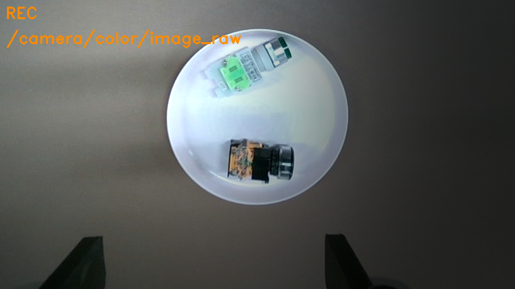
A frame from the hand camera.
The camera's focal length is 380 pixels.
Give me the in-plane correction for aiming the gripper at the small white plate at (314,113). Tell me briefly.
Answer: 94 mm to the right and 23 mm up.
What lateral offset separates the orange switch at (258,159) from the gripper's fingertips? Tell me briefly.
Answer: It's 33 mm to the right.
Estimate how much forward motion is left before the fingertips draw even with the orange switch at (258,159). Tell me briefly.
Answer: About 216 mm, forward only.
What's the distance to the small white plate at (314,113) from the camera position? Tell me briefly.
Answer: I'd say 399 mm.
